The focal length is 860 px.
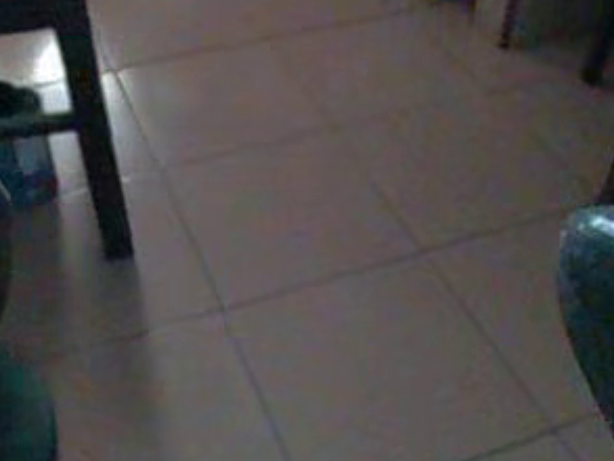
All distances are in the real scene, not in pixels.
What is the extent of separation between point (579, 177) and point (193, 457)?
2.110ft

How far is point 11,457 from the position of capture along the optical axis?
0.84 meters

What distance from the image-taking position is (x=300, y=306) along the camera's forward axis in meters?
1.01

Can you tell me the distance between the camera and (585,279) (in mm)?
99

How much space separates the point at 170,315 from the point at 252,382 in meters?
0.13

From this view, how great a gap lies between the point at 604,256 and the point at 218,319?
91.2 centimetres

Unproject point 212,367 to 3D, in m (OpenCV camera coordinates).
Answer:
(-0.106, 0.151, 0.951)

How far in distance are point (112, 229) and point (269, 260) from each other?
0.20 m

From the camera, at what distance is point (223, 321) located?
99.2 centimetres

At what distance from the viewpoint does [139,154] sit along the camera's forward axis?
117.8 cm

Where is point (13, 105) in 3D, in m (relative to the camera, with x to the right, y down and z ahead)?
(-0.371, -0.157, 1.042)

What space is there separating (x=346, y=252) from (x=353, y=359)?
15.4 centimetres

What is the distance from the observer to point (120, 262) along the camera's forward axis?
1041 mm

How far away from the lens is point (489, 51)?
137.7cm

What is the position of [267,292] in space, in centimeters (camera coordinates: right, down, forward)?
(-4.9, 7.3, 102.3)

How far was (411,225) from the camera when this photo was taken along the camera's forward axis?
1.10m

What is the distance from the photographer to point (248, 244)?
1070mm
